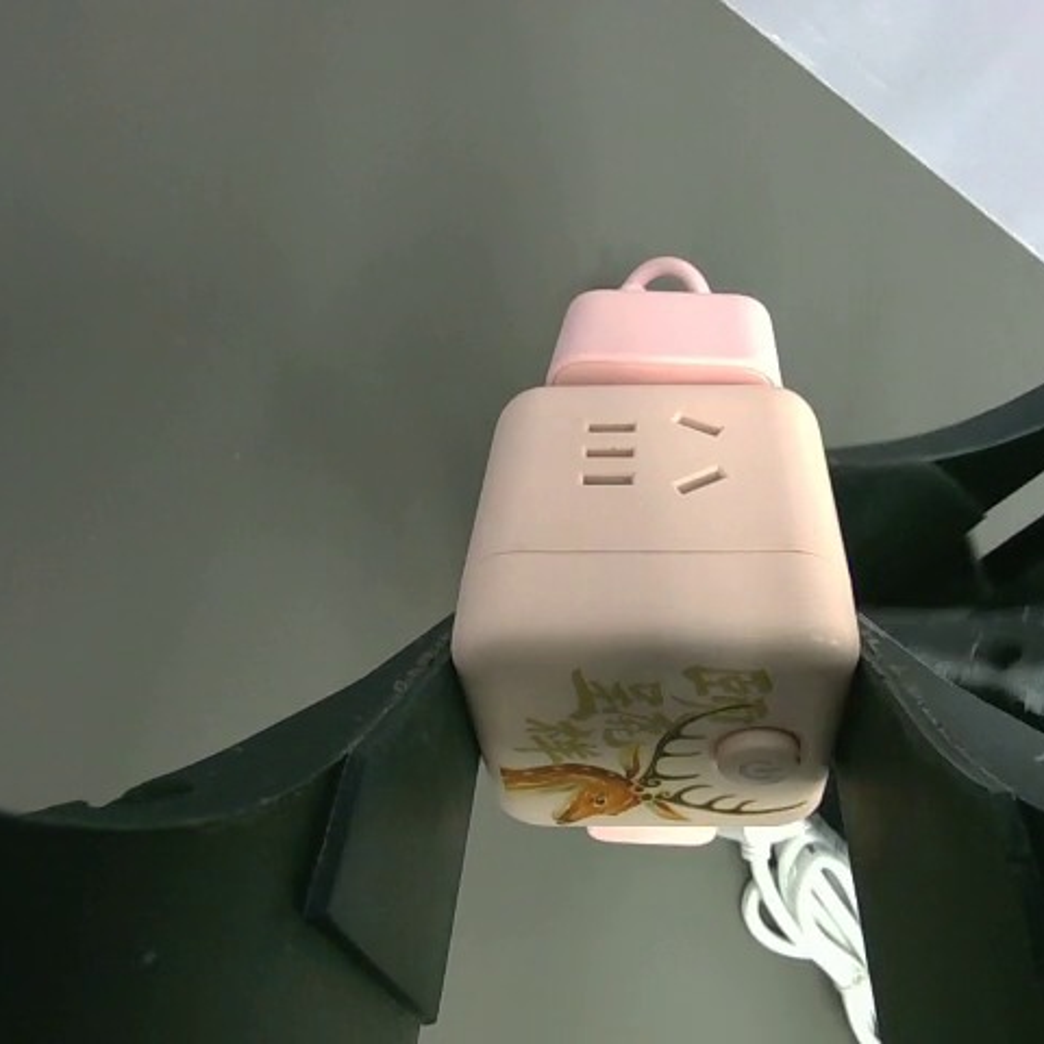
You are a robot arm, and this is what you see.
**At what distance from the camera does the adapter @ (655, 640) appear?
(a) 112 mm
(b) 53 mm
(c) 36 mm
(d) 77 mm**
(a) 112 mm

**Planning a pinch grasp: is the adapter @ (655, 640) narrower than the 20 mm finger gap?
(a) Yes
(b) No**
(b) No

